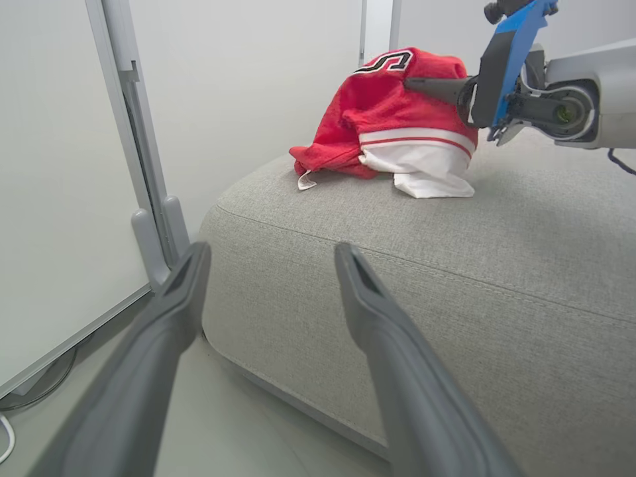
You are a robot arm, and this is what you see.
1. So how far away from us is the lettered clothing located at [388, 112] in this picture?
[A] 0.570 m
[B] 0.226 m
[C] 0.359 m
C
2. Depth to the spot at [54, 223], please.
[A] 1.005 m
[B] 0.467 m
B
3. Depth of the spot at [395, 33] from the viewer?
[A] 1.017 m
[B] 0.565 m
A
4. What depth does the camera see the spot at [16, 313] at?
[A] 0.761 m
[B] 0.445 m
B
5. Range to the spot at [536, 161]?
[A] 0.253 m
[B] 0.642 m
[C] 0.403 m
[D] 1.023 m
C
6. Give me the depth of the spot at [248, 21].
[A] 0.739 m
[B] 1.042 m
A
